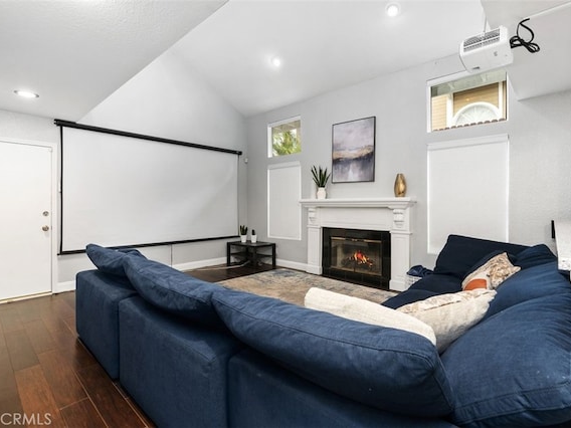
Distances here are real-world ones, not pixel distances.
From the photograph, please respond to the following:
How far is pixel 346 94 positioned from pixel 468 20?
1839 millimetres

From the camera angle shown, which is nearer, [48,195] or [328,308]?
[328,308]

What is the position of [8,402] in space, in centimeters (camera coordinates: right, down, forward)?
(-168, 114, 177)

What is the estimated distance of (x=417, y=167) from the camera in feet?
13.5

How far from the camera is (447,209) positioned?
153 inches

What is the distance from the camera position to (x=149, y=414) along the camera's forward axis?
1600 millimetres

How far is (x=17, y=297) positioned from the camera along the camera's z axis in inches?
147

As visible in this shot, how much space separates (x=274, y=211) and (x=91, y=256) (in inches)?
150

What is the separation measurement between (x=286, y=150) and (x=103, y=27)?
4.07 metres

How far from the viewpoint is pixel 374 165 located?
4.57 meters

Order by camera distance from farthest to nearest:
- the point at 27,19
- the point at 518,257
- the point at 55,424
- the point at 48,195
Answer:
the point at 48,195
the point at 518,257
the point at 27,19
the point at 55,424

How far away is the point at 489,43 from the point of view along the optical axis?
68.5 inches

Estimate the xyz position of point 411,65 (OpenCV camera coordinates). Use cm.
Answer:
(173, -204, 413)

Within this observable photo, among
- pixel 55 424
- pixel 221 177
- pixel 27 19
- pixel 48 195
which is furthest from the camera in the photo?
pixel 221 177

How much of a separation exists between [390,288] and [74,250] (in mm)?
4530

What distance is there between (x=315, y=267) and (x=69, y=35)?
4.31 m

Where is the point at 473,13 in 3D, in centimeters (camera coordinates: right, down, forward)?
(207, -220, 331)

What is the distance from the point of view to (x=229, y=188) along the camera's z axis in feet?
20.4

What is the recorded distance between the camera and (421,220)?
4095 mm

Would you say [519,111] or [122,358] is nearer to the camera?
[122,358]

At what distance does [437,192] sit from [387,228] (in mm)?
815

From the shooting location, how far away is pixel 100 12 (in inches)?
72.8

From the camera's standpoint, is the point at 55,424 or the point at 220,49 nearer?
the point at 55,424
